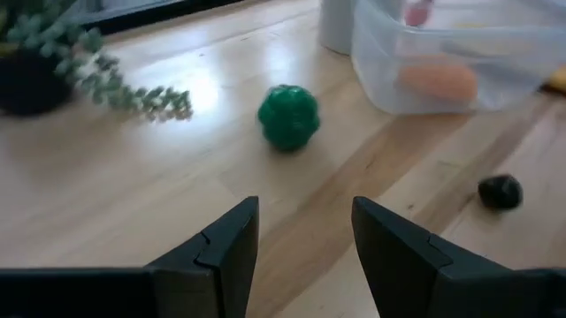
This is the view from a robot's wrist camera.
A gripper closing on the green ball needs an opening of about 4.4 cm.
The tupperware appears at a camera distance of 21.0 cm.
